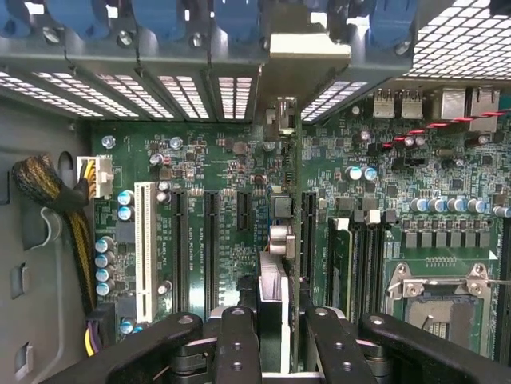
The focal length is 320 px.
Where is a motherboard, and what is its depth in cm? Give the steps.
Position in the image: (400, 219)
Opposite edges: (94, 210), (503, 231)
Apparent size = sqrt((503 - 94)^2 + (231 - 210)^2) = 410 px
Real size ≈ 27.6 cm
Depth = focal length * real size / apparent size = 320 * 27.6 / 410 = 21.5 cm
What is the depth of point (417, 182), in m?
0.21
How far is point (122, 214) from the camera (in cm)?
19.1
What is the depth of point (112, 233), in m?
0.20
